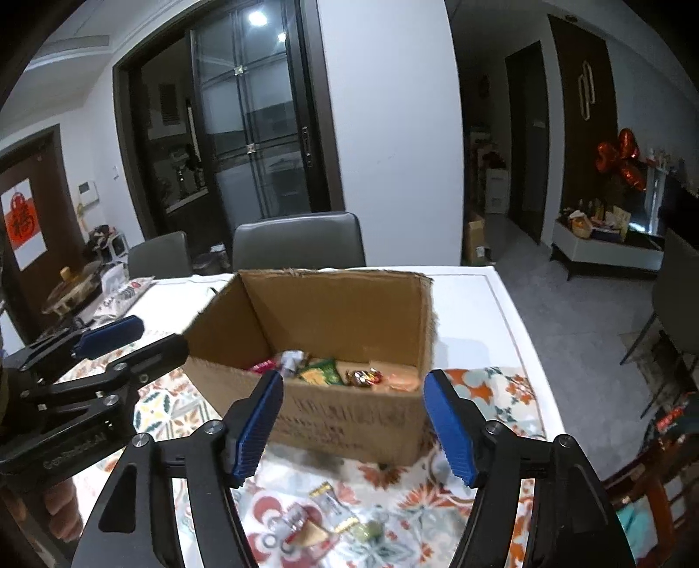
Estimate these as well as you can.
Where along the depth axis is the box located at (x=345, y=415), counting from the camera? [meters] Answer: About 0.184 m.
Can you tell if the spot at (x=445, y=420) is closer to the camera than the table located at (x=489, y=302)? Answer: yep
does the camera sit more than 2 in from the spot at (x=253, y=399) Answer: yep
